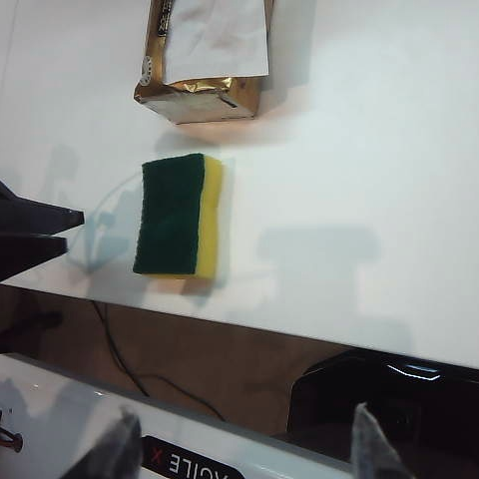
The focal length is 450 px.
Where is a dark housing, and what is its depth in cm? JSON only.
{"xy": [425, 409], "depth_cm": 92.1}
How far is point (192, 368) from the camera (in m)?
1.426
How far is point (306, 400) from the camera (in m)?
1.058
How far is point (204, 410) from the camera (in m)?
1.379
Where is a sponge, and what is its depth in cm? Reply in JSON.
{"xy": [178, 215], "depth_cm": 38.2}
